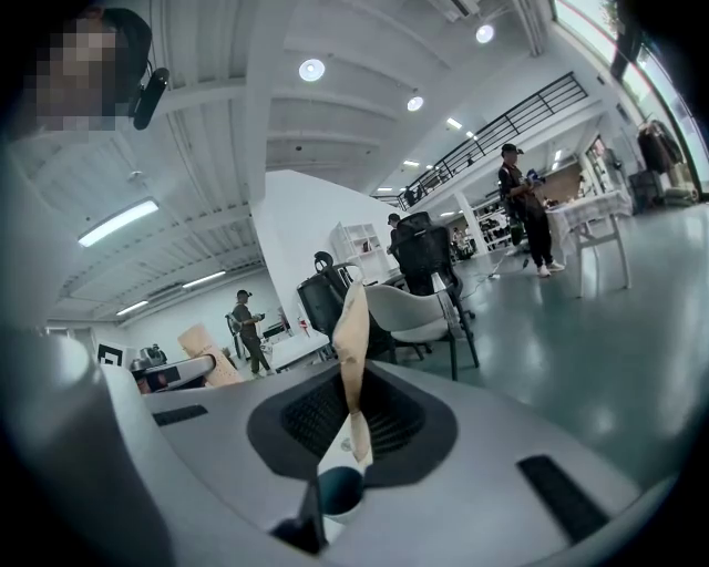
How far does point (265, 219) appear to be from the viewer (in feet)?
6.480

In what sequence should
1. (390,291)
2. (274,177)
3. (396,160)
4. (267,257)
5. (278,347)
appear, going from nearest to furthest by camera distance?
1. (390,291)
2. (278,347)
3. (267,257)
4. (274,177)
5. (396,160)

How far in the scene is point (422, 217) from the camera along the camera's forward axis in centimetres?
121.3

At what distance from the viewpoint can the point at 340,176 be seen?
261.12 inches

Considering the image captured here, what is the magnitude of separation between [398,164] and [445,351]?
690.5 cm

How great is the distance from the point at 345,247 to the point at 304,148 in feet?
14.785

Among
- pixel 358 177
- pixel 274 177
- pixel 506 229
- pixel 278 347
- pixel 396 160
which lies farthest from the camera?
pixel 358 177

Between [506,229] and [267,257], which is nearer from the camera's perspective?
[267,257]

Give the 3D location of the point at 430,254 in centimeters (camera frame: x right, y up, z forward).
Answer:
(60.6, 21.2, 128.2)

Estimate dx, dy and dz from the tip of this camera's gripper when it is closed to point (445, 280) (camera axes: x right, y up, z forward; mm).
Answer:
(759, 49, 1188)

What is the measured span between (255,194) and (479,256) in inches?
225.31

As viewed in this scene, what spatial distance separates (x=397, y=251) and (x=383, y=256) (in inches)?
86.15

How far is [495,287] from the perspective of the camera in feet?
6.159

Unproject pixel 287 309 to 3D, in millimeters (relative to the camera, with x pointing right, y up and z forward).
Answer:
(-861, -370, 1997)

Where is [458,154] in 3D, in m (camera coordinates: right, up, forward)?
(3.182, 3.921, 3.974)

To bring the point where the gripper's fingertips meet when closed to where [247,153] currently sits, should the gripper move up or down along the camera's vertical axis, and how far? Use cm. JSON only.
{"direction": "up", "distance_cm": 124.9}

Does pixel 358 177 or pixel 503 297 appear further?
pixel 358 177

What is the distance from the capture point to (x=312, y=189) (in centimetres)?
314.6

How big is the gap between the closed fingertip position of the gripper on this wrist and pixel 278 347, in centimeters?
169.3

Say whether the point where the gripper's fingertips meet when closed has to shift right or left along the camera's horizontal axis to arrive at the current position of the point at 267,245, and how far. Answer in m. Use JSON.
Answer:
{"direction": "left", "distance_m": 1.127}

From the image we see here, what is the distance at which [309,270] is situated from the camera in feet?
9.058

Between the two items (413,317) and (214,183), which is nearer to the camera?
(413,317)

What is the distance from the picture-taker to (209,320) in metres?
3.427

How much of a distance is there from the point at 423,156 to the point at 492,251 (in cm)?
460.7

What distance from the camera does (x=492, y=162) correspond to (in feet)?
10.290

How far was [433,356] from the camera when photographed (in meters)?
1.219

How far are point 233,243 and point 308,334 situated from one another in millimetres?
3043
